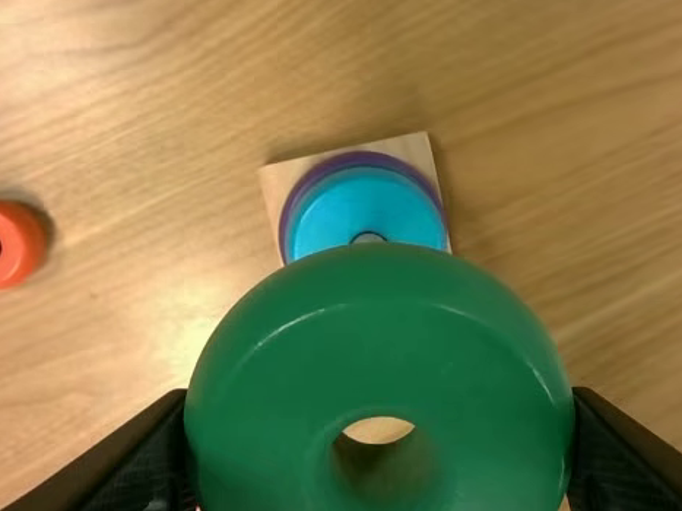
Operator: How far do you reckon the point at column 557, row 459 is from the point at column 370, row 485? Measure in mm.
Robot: 29 millimeters
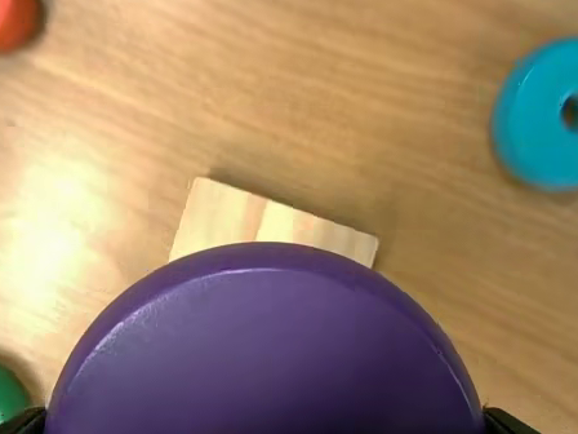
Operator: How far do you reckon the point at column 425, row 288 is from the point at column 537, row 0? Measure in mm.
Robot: 137 millimeters
